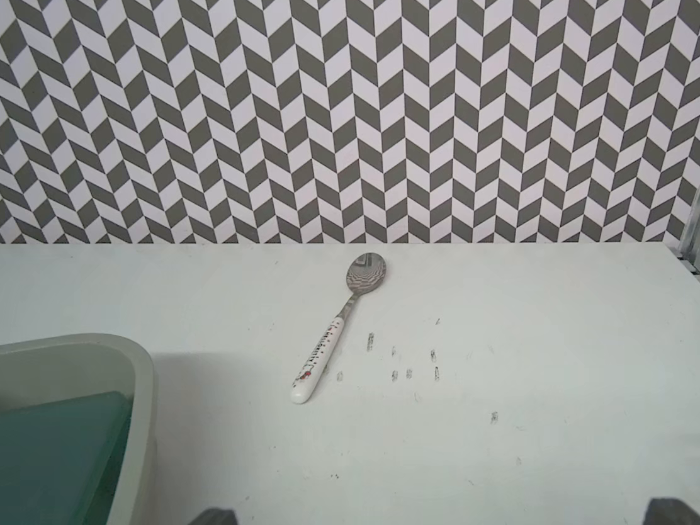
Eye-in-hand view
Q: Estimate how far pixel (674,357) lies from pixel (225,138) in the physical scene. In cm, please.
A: 45.7 centimeters.
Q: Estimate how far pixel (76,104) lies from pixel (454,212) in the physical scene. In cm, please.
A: 40.7 centimeters.
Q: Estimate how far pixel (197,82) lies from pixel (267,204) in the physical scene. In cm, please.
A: 13.1 centimeters.
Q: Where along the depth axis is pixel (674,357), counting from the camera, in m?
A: 0.296 meters.
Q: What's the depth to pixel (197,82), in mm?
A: 448 millimeters.
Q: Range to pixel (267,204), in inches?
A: 19.4 inches.
